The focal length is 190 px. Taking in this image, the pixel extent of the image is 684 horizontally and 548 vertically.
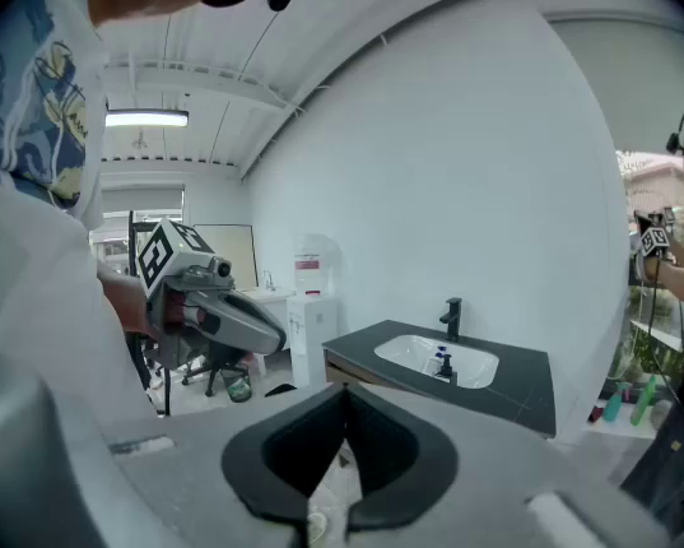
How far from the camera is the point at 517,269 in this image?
582mm

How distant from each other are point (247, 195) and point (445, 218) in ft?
10.809

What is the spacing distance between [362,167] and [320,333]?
113.8cm

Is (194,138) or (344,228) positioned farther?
(194,138)

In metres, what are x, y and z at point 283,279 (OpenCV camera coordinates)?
(-0.656, 0.061, 2.103)

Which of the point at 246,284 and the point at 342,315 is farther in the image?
the point at 246,284

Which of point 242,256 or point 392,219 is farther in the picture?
point 242,256

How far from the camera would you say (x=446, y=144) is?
744 millimetres

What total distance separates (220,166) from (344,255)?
3.128 meters

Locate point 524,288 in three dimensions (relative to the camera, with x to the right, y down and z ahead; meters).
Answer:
(0.695, 0.047, 0.565)

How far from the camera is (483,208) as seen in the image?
0.668 metres

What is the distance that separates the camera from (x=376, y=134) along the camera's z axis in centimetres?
103.1

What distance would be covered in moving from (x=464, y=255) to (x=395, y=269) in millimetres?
366

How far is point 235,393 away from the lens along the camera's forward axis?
129.0cm

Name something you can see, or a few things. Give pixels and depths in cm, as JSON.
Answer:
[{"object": "black bottle", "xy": [446, 365], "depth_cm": 60.6}]

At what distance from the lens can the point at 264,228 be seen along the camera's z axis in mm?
2476

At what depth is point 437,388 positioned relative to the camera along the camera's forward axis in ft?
1.411

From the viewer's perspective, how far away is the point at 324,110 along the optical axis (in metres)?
1.388
